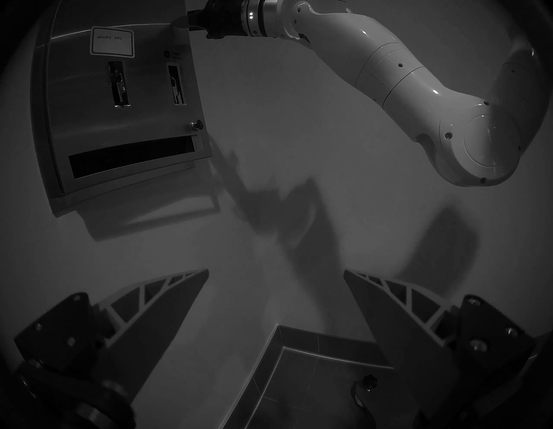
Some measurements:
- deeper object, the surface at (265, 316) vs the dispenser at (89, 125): the surface at (265, 316)
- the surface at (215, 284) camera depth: 631mm
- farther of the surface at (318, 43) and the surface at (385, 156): the surface at (385, 156)
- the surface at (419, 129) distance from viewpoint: 245mm
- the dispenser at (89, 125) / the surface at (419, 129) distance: 489mm
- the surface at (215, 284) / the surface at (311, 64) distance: 716mm
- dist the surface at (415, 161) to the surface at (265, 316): 838mm
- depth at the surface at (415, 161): 551mm
